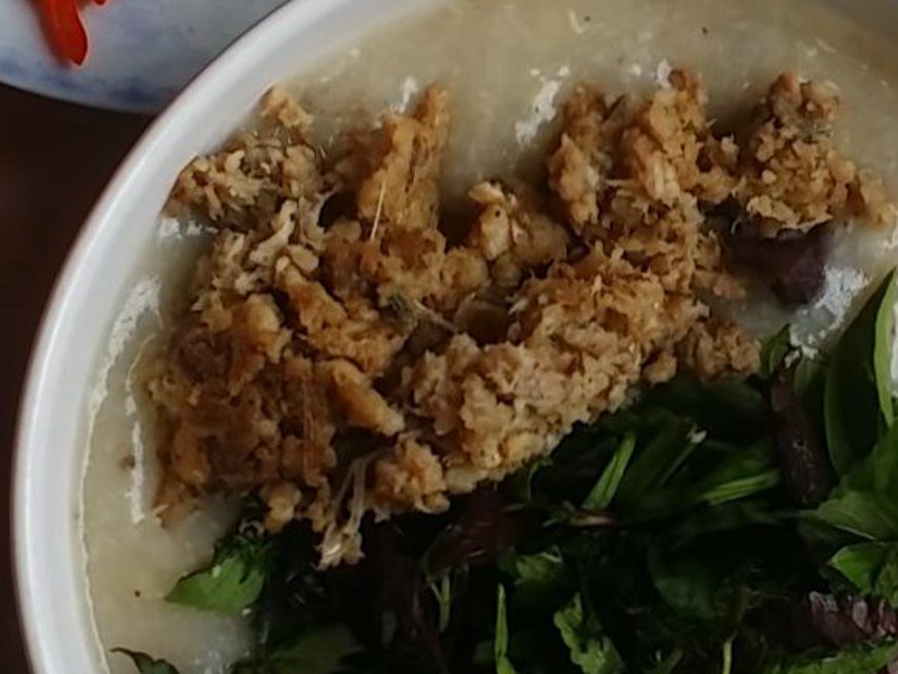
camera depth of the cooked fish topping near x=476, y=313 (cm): 36.4
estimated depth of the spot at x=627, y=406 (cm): 36.5
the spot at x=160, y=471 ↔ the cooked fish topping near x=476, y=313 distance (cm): 4.7
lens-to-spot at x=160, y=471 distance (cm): 36.6
